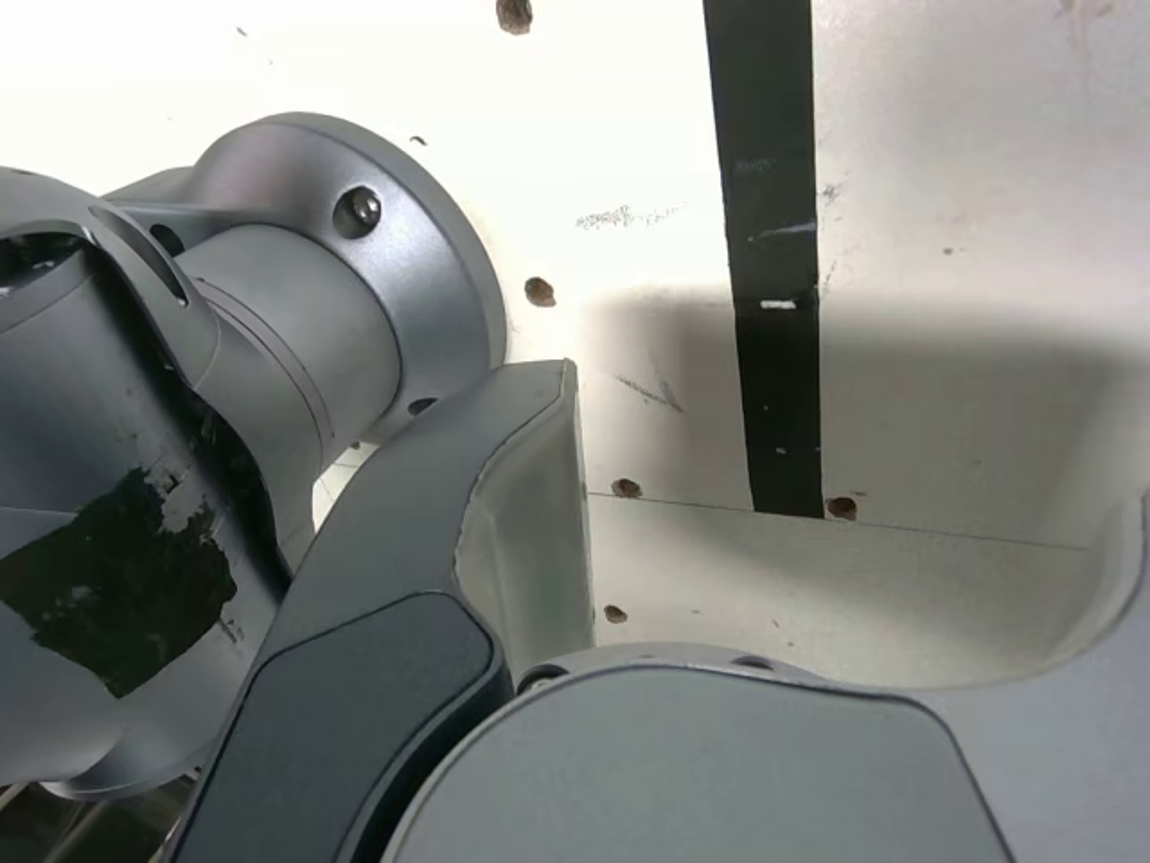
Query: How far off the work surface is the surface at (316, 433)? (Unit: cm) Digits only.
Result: 5.9
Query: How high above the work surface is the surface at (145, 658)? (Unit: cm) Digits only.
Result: 11.4
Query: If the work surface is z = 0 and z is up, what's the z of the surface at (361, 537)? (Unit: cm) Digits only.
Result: 11.3
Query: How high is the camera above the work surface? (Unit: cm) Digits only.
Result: 15.5
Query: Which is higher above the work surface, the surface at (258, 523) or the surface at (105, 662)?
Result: surface at (105, 662)
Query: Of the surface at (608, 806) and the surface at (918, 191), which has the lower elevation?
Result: surface at (918, 191)
